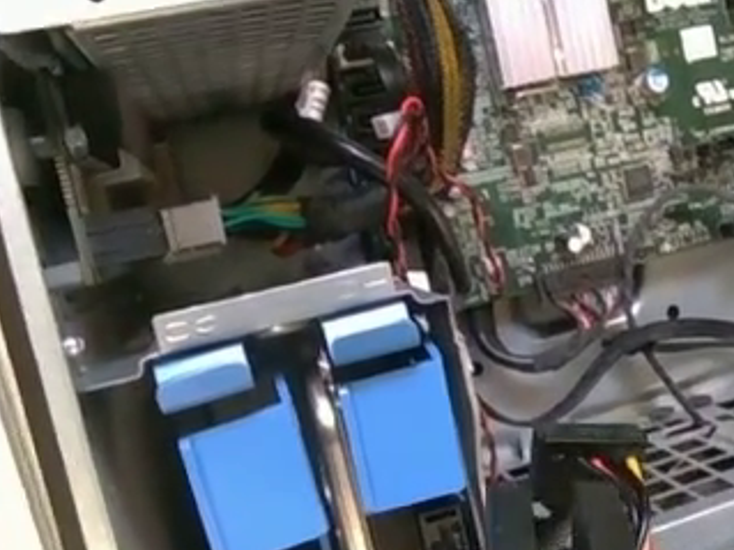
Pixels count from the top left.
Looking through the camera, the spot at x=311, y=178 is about 298 mm away.
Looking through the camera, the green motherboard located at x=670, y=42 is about 325 mm away.
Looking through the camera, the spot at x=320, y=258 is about 268 mm away.
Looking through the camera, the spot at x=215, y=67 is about 220 mm away.
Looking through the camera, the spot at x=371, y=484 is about 177 mm away.
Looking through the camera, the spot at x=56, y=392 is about 157 mm away.
